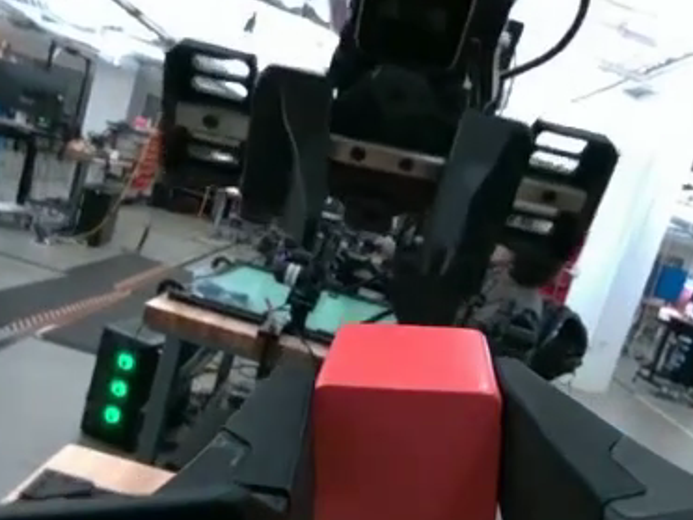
What's the camera's distance to the spot at pixel (688, 364)?
5.52 meters.
From the camera, how far is the spot at pixel (127, 362)?
2.52 meters.
Compute the depth of the spot at pixel (19, 340) in camera coordinates.
3.29 meters.
